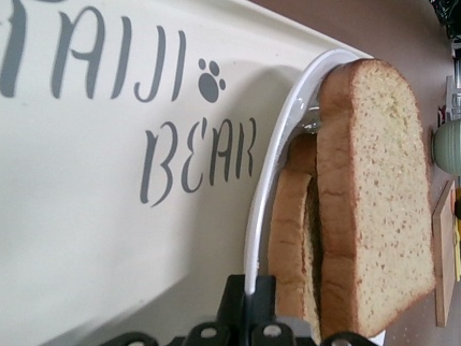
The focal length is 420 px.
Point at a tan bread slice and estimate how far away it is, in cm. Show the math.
Position in the image: (376, 272)
Endpoints: (371, 59), (378, 332)
Span in the image = sqrt((378 - 371)^2 + (332 - 59)^2) = 273 px
Actual span: about 13.6 cm
Distance = focal length * actual span / span in the image = 420 * 13.6 / 273 = 20.9 cm
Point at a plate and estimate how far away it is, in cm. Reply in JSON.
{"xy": [300, 102], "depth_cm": 20.4}
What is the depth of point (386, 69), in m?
0.23
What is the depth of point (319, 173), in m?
0.20
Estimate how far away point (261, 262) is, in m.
0.19
